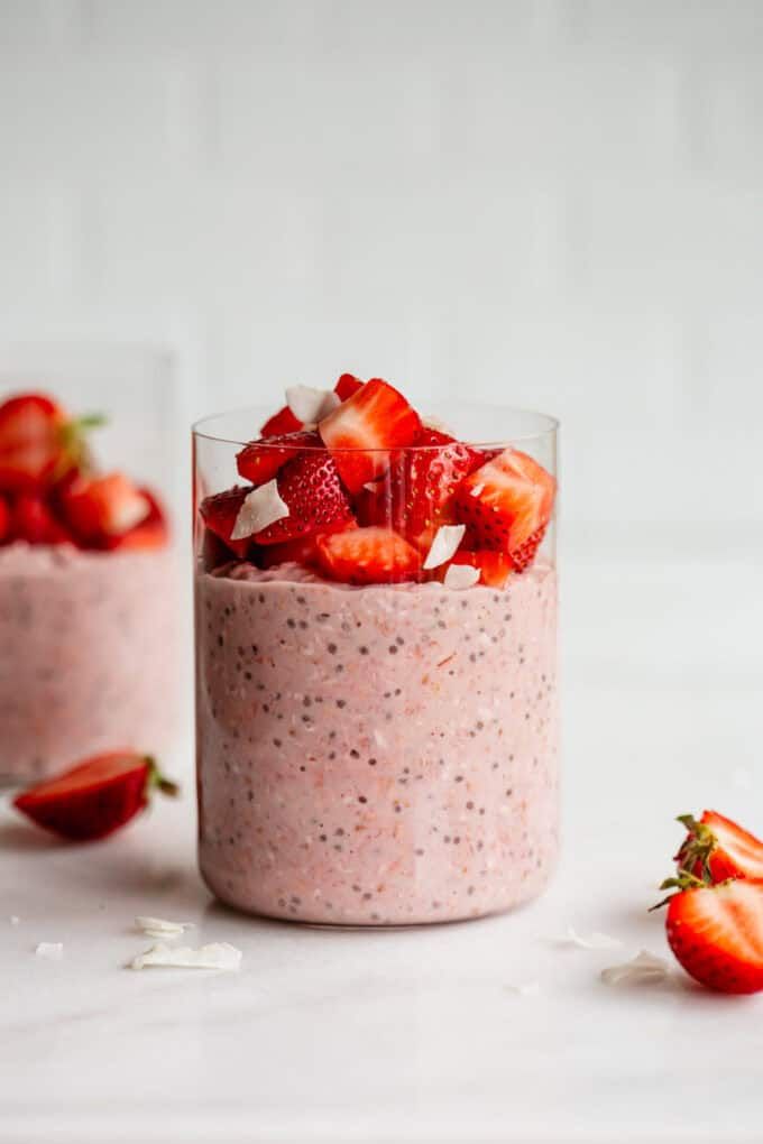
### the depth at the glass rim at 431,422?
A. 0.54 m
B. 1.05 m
A

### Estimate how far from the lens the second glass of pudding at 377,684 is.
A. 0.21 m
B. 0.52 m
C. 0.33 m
B

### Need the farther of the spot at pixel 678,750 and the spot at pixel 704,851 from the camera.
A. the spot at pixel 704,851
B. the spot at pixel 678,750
B

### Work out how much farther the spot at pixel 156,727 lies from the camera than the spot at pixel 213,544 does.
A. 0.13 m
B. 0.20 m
A

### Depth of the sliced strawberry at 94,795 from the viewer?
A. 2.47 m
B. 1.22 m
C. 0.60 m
C

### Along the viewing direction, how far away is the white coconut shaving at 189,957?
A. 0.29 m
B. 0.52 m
B

